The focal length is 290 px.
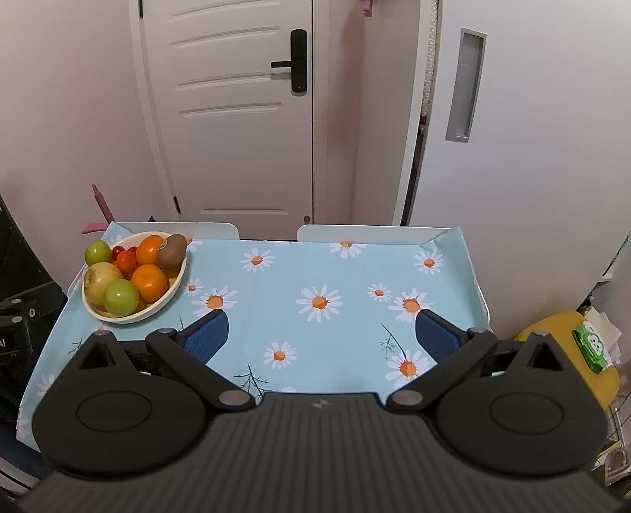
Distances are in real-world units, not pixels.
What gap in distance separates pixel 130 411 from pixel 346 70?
1.261 metres

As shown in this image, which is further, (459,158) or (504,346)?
(459,158)

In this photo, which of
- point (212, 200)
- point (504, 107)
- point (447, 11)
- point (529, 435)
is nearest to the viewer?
point (529, 435)

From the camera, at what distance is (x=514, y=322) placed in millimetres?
842

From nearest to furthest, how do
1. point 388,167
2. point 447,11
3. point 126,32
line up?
point 447,11 < point 388,167 < point 126,32

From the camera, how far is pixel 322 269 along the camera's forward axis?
46.7cm

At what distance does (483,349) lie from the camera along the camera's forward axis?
0.240 feet

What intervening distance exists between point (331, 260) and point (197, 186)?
120.8 cm

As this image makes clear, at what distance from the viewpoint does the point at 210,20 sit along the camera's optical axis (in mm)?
897

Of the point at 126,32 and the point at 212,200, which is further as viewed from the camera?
the point at 212,200

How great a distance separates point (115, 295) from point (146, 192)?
116.8 cm

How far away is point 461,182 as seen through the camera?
50.5 cm

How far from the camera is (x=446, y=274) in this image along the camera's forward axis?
0.448 m

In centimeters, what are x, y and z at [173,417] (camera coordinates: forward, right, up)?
(4.6, -2.9, -3.5)

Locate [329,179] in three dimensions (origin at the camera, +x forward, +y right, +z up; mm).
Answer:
(1403, 48, 316)

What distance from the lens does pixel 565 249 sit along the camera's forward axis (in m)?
0.615

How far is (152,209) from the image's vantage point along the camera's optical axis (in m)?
1.353

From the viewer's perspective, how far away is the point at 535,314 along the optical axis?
2.685 ft

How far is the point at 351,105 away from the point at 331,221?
631 millimetres

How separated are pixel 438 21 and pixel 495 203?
1.230ft

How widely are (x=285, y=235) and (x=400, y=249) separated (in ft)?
3.914

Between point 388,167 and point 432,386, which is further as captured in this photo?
point 388,167

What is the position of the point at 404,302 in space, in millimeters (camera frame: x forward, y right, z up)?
(417, 125, -85)
